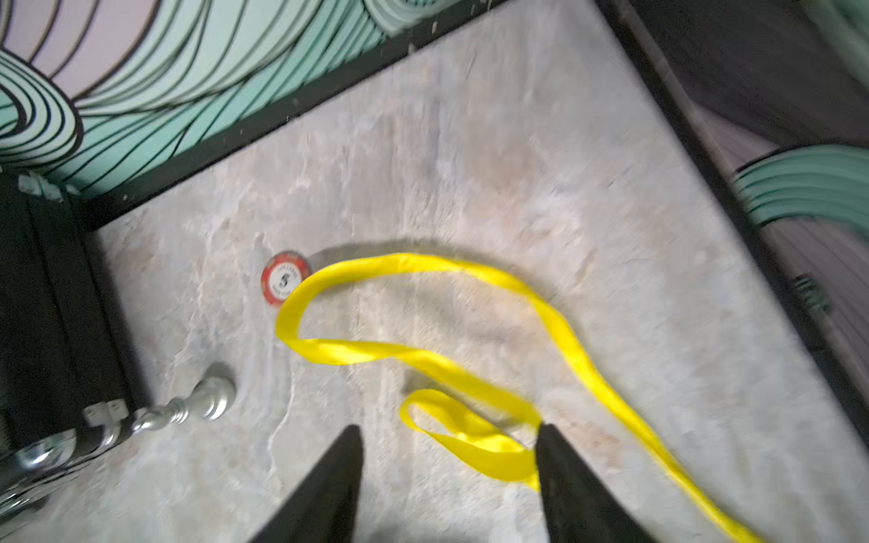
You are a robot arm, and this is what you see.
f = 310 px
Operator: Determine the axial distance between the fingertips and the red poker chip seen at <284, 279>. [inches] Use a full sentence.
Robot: Along where the gripper points, the separation between its tips and the red poker chip seen at <284, 279> is 5.8 in.
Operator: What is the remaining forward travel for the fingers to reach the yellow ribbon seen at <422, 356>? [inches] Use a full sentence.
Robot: In the gripper's forward direction, the gap from the tips to the yellow ribbon seen at <422, 356> measures 4.3 in.
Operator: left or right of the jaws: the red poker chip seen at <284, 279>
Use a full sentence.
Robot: To grasp the red poker chip seen at <284, 279>, the jaws have to slide left.
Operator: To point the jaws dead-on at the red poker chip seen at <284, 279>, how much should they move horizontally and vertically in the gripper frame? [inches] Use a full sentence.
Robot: To center the red poker chip seen at <284, 279> on the tool axis, the gripper moves 5.0 in to the left and 1.1 in down.
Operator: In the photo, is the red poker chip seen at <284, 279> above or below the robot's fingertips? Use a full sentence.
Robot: In the photo, the red poker chip seen at <284, 279> is above the robot's fingertips.
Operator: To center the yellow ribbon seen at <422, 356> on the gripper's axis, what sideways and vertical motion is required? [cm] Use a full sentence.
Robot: To center the yellow ribbon seen at <422, 356> on the tool axis, the gripper moves 1.6 cm to the left and 6.4 cm down.
